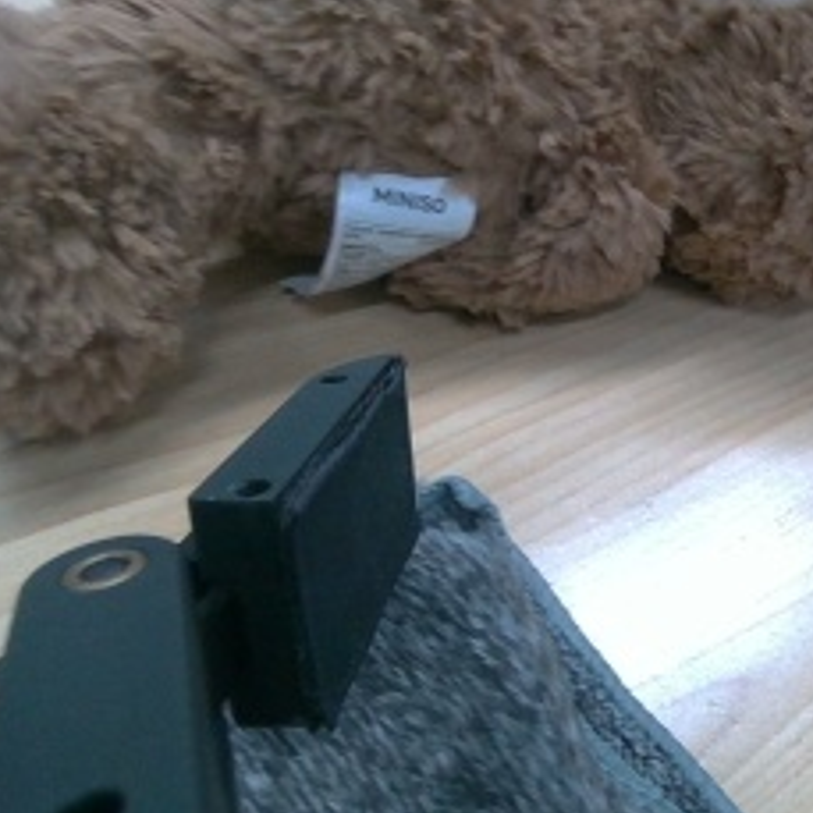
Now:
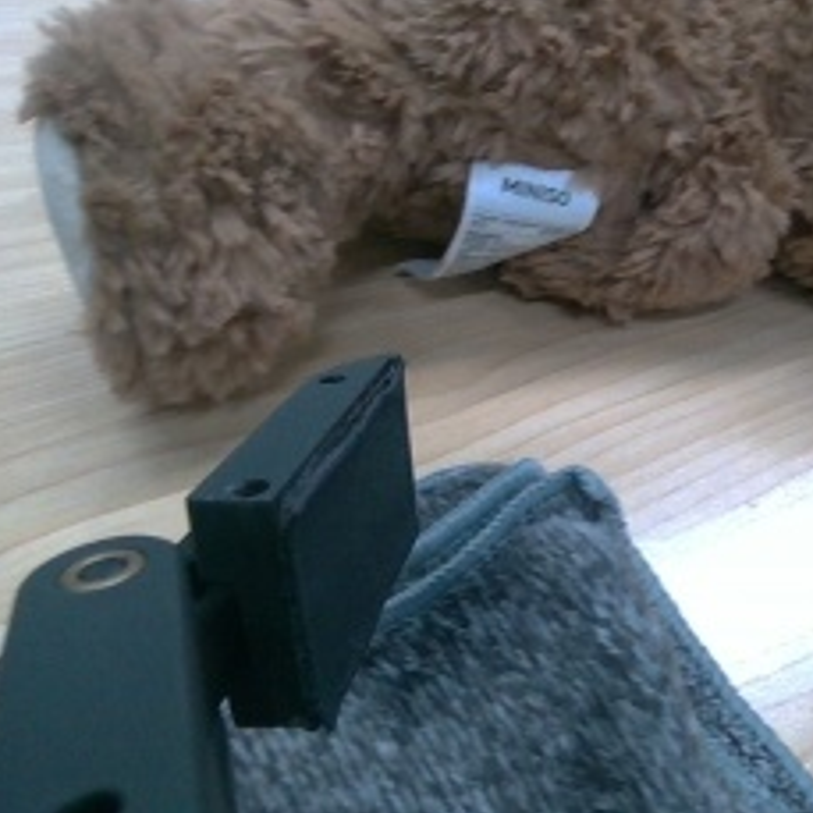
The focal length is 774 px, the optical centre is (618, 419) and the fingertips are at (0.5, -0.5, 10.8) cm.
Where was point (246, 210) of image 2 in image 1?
[93, 232]
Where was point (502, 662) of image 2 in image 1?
[381, 681]
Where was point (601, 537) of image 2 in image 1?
[478, 547]
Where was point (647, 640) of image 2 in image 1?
[524, 649]
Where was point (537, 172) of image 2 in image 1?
[409, 180]
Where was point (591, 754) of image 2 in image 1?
[469, 769]
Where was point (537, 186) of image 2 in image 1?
[411, 194]
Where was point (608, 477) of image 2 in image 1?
[497, 484]
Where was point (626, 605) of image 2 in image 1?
[503, 614]
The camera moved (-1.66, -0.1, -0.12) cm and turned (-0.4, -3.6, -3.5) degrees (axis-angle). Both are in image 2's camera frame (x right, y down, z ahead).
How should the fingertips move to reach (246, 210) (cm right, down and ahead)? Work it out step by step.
Match in image 1: (93, 232)
Lens distortion: small
Corrected for the turn = (93, 232) rotated by (0.4, 3.6, 3.5) degrees = (172, 205)
Parallax in x = 172 - 246 = -74 px
Pixels from centre = 172 - 618 = -446 px
Depth = (focal length * move right - pixels from centre * move ahead) / parallax = (774 * (-1.66) - (-446) * (-0.12)) / (-74) = (-1284.84 - 53.52) / (-74) = -1338.36 / (-74) = 18.1 cm
Right of the camera = (x - centre x) * depth / focal length = (246 - 618) * 18.1 / 774 = -8.7 cm
Down from the camera = (y - centre y) * depth / focal length = (210 - 419) * 18.1 / 774 = -4.9 cm
From the fingertips = (right, down, depth) - fingertips = (-8.7, -4.9, 18.1) - (0.5, -0.5, 10.8) = (-9.2, -4.4, 7.3) cm
Would the fingertips close on that exact spot? no
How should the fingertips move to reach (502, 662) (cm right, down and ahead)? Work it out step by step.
Match in image 1: (381, 681)
Lens distortion: small
Corrected for the turn = (381, 681) rotated by (0.4, 3.6, 3.5) degrees = (419, 657)
Parallax in x = 419 - 502 = -83 px
Pixels from centre = 419 - 618 = -199 px
Depth = (focal length * move right - pixels from centre * move ahead) / parallax = (774 * (-1.66) - (-199) * (-0.12)) / (-83) = (-1284.84 - 23.88) / (-83) = -1308.72 / (-83) = 15.8 cm
Right of the camera = (x - centre x) * depth / focal length = (502 - 618) * 15.8 / 774 = -2.4 cm
Down from the camera = (y - centre y) * depth / focal length = (662 - 419) * 15.8 / 774 = 5.0 cm
From the fingertips = (right, down, depth) - fingertips = (-2.4, 5.0, 15.8) - (0.5, -0.5, 10.8) = (-2.9, 5.5, 5.0) cm
Would the fingertips close on that exact spot? no
